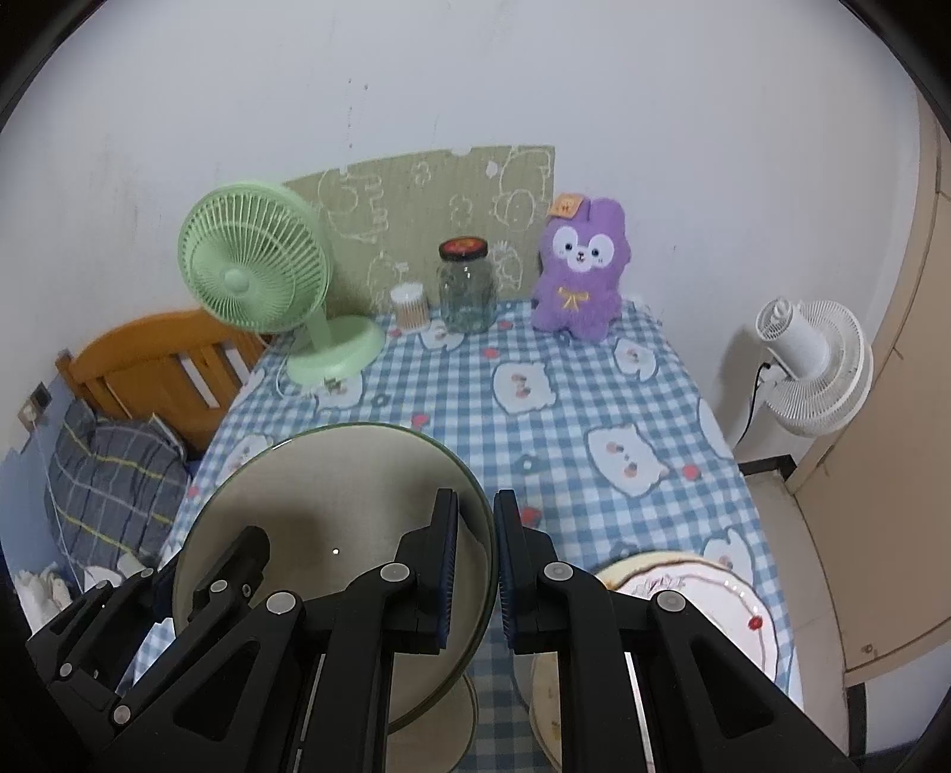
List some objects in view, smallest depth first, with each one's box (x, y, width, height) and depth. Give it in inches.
- white plate: [530, 551, 248, 220], 8.3 in
- green fan: [178, 183, 207, 203], 12.6 in
- purple plush toy: [531, 199, 100, 143], 18.3 in
- glass jar: [439, 237, 57, 96], 20.2 in
- cotton swab container: [390, 282, 40, 50], 21.2 in

